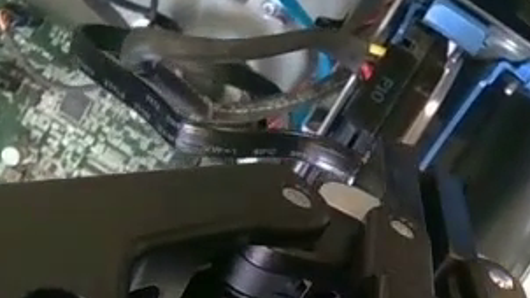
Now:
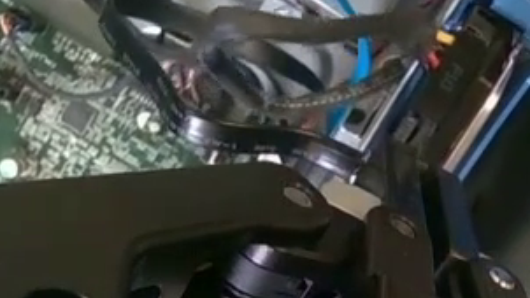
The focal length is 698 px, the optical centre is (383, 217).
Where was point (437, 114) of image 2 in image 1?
[374, 122]
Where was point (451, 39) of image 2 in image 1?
[383, 52]
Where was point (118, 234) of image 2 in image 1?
on the gripper
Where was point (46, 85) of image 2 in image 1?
[44, 77]
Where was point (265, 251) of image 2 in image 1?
moved
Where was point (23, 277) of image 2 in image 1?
on the gripper
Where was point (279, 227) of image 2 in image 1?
on the gripper
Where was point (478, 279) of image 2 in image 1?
on the gripper
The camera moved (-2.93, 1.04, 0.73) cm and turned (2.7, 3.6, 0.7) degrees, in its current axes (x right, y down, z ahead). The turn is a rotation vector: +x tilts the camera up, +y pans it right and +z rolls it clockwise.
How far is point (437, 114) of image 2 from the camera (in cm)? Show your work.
Match in image 1: (374, 122)
Lens distortion: small
Without the rotation = (374, 122) rotated by (-2.7, -3.6, -0.7) degrees = (329, 155)
Shift in x = 329 − 437 = -108 px
Pixels from centre = 329 − 383 = -54 px
Depth = (focal length × move right − pixels from centre × move ahead) / shift = (698 × (-2.93) − (-54) × 0.73) / (-108) = (-2045.14 − (-39.42)) / (-108) = -2005.72 / (-108) = 18.6 cm
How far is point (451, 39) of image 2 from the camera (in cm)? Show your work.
Match in image 1: (383, 52)
Lens distortion: small
Without the rotation = (383, 52) rotated by (-2.7, -3.6, -0.7) degrees = (337, 86)
Shift in x = 337 − 451 = -114 px
Pixels from centre = 337 − 383 = -46 px
Depth = (focal length × move right − pixels from centre × move ahead) / shift = (698 × (-2.93) − (-46) × 0.73) / (-114) = (-2045.14 − (-33.58)) / (-114) = -2011.56 / (-114) = 17.6 cm
